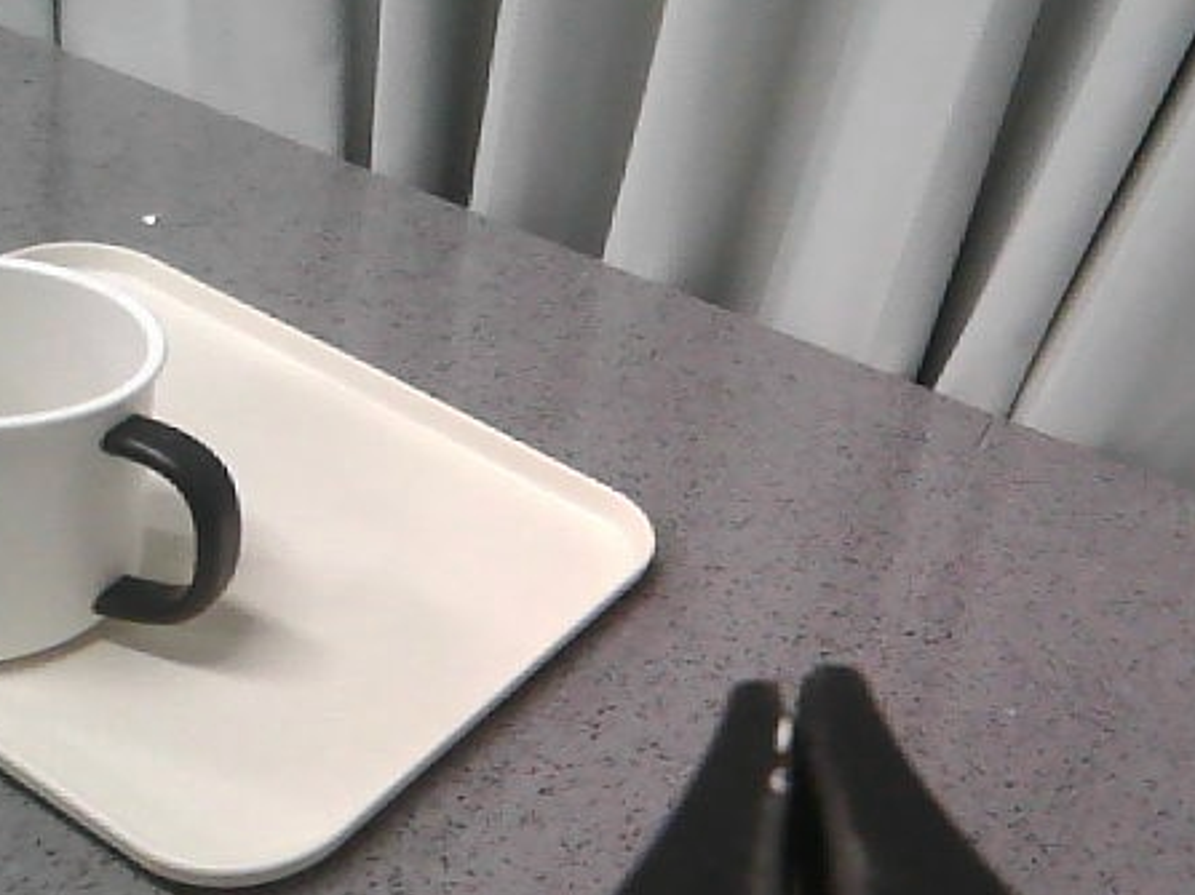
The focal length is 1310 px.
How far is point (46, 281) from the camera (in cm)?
40.1
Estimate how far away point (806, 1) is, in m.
0.662
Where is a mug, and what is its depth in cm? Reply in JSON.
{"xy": [49, 353], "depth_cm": 40.7}
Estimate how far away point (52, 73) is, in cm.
73.6
